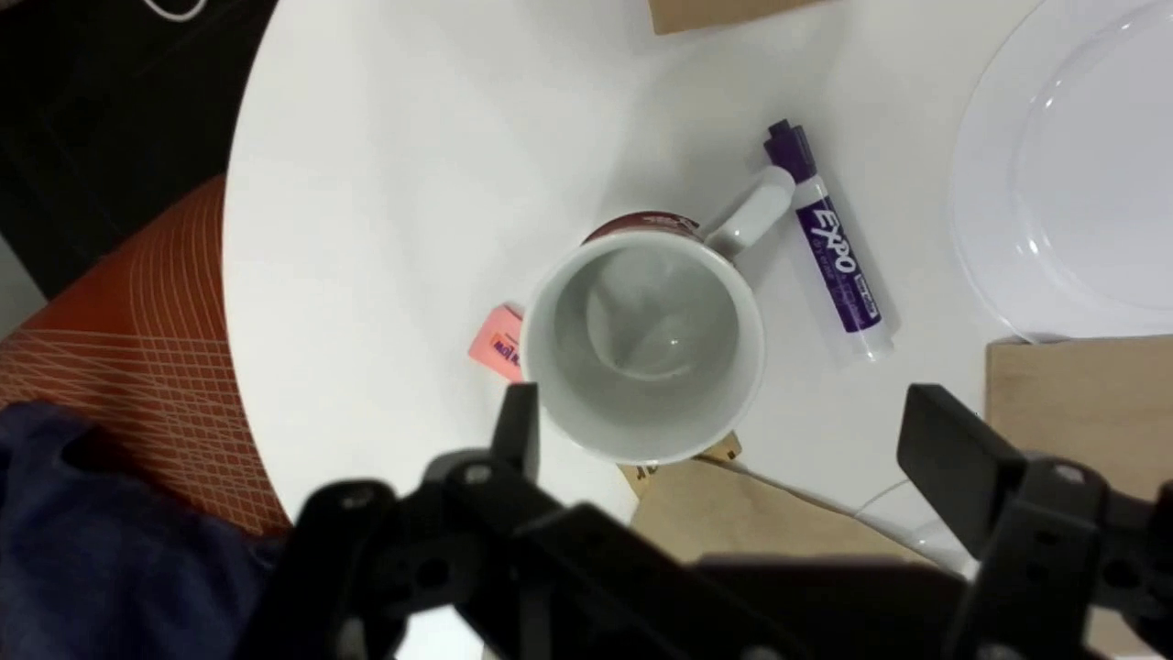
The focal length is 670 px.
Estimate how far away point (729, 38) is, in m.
0.307
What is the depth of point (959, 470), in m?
0.135
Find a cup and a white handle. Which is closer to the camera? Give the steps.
Cup: pixel (641, 326), depth ≈ 34.4 cm
White handle: pixel (759, 212), depth ≈ 24.2 cm
Compare the depths: 24.2 < 34.4
Answer: white handle
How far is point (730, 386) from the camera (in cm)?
27.6
